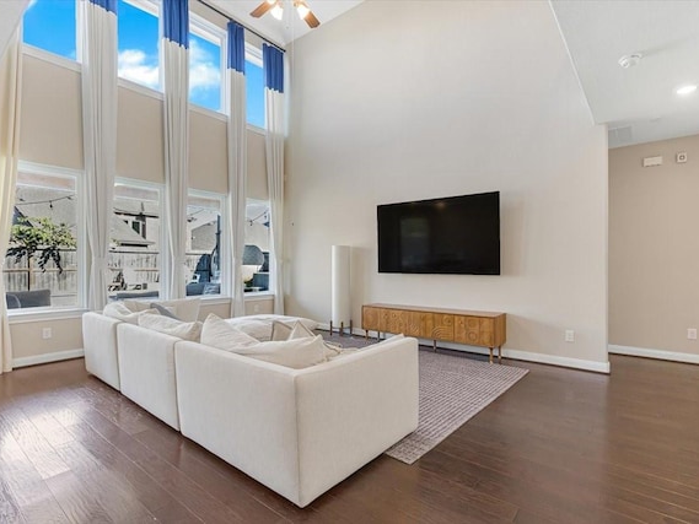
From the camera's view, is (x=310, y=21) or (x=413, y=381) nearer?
(x=413, y=381)

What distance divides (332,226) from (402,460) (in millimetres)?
4637

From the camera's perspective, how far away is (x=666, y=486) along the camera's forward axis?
191cm

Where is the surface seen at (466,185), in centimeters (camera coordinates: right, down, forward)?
(157, -102, 486)

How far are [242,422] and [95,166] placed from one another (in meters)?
4.43

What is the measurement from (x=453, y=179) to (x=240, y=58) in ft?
14.4

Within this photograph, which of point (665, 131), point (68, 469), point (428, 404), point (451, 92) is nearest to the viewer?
point (68, 469)

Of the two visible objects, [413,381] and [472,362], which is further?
[472,362]

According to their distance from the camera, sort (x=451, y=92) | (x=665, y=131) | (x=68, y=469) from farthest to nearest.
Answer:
(x=451, y=92) > (x=665, y=131) > (x=68, y=469)

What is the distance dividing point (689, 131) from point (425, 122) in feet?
10.1

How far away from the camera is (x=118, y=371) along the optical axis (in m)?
3.36

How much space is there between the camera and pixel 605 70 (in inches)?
105

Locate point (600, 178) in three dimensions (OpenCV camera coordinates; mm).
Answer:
(2717, -906, 3872)

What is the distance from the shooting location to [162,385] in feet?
8.79

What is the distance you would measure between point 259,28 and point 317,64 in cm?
125

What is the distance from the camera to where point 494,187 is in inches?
182

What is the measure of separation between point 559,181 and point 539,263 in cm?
98

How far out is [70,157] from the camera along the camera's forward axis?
4740 millimetres

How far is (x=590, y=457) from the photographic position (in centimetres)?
222

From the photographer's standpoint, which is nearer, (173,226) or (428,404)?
(428,404)

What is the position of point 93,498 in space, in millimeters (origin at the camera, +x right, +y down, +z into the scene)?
(-1310, 1218, 1933)

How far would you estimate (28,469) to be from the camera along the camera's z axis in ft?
7.28

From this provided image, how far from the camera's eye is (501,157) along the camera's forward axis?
4.57 m
